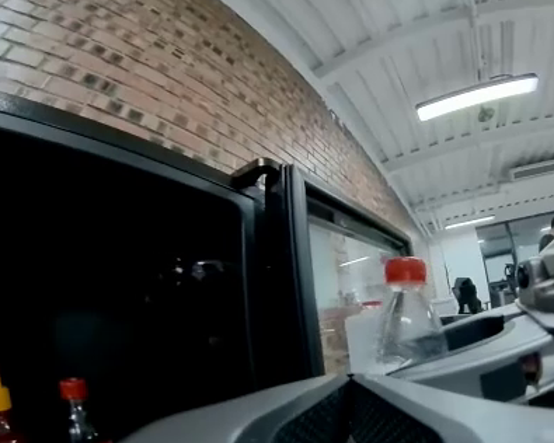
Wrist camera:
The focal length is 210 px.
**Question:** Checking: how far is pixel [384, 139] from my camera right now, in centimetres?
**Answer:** It's about 248 centimetres away.

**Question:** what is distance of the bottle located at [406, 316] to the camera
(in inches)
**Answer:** It's roughly 4 inches from the lens.

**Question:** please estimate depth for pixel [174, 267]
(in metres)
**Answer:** It's roughly 0.24 metres from the lens.

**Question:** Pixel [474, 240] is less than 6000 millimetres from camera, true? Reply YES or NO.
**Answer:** YES

